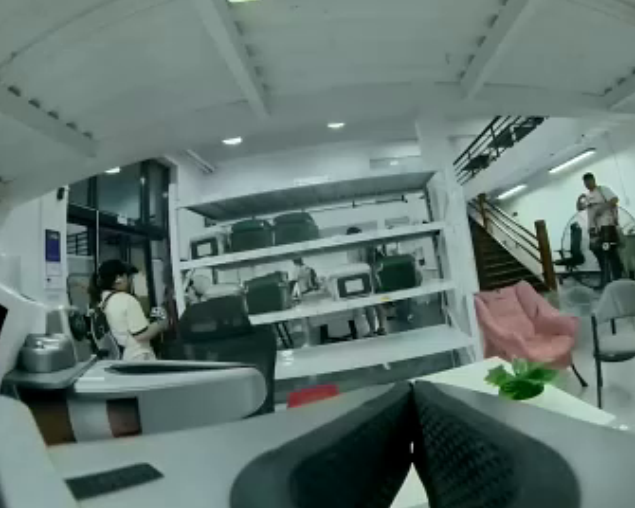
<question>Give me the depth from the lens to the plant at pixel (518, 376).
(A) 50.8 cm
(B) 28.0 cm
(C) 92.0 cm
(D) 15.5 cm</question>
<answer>A</answer>
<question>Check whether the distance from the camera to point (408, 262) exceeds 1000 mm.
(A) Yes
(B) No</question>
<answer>A</answer>
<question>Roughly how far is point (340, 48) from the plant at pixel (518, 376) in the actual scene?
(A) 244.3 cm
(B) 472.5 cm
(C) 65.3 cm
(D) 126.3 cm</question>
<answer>A</answer>
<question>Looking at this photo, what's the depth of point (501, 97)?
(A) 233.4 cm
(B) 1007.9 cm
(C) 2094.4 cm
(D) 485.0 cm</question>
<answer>A</answer>
